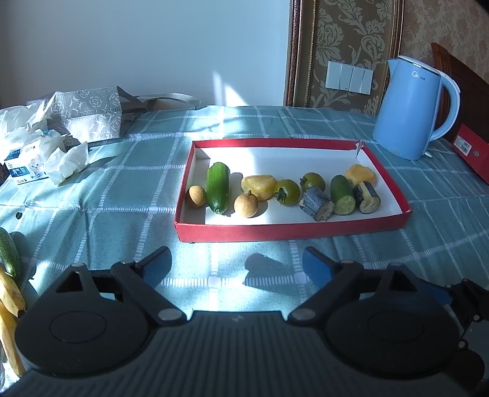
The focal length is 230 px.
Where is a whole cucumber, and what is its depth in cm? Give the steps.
Position in the image: (217, 187)
Endpoints: (205, 187), (230, 188)
Size in the image = √((230 - 205)² + (188 - 187)²) = 25 px
Physical size ≈ 3.1 cm
Depth = focal length · physical size / size in the image = 230 · 3.1 / 25 = 28.5 cm
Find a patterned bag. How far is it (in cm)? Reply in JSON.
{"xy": [89, 112], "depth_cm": 40.8}
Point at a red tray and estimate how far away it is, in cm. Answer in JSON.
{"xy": [289, 233], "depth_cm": 24.8}
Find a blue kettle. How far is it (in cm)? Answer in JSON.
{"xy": [413, 110], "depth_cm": 36.4}
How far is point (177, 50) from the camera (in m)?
0.591
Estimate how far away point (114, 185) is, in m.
0.329
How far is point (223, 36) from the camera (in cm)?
56.9
